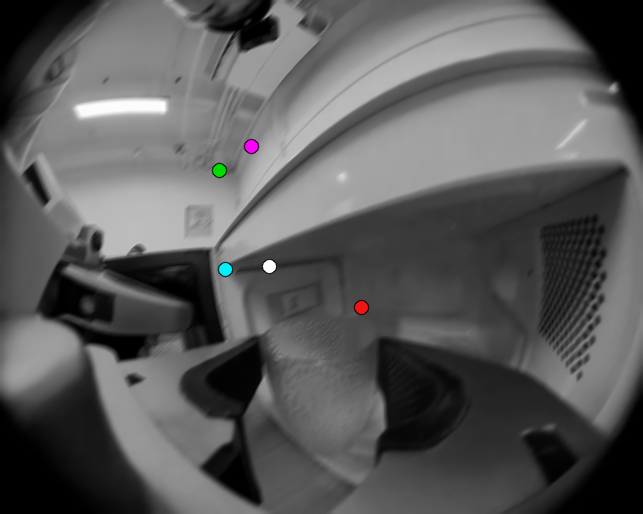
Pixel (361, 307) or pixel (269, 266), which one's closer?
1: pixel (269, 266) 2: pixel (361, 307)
1: pixel (269, 266)
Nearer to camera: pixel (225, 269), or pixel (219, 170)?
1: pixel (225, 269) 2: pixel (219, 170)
1: pixel (225, 269)
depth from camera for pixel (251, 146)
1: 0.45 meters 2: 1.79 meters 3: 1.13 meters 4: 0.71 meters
2: 1.79 meters
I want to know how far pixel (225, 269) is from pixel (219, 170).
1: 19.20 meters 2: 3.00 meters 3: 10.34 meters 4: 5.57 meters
2: 3.00 meters
